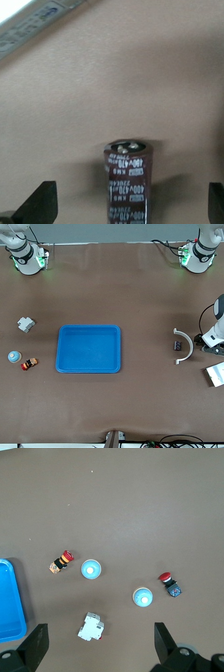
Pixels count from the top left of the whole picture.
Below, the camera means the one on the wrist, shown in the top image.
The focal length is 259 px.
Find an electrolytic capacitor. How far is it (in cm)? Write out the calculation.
Pixel: (128, 196)
Endpoints: (108, 196), (149, 196)
Apparent size = 149 - 108 = 41 px
Actual size: about 2.4 cm
Depth = focal length * actual size / apparent size = 259 * 2.4 / 41 = 15.2 cm
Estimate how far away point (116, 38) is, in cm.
16.0
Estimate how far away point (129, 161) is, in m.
0.144
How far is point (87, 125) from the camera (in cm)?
16.9
